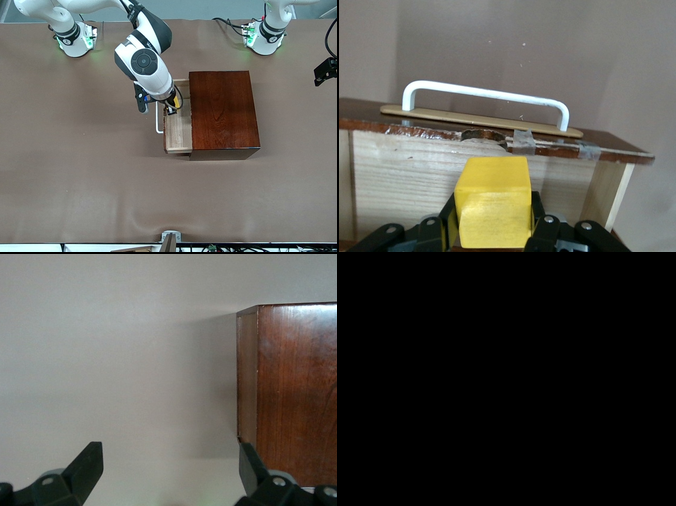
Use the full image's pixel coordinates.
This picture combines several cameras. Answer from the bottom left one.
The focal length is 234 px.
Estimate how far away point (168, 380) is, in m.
0.63
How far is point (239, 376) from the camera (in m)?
0.59
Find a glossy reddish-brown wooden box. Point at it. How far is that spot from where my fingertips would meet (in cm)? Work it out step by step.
Where the fingertips would meet: pixel (170, 454), depth ≈ 16.4 cm
Glossy reddish-brown wooden box: pixel (316, 394), depth ≈ 40.8 cm
Forward = object depth - fingertip depth = 40.8 - 16.4 = 24.4 cm
Right of the fingertips ≈ 24.2 cm
Down from the fingertips ≈ -1.3 cm
Straight-line distance = sqrt(forward^2 + right^2 + down^2) = sqrt(24.4^2 + 24.2^2 + (-1.3)^2) = 34.4 cm
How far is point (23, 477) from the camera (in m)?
0.70
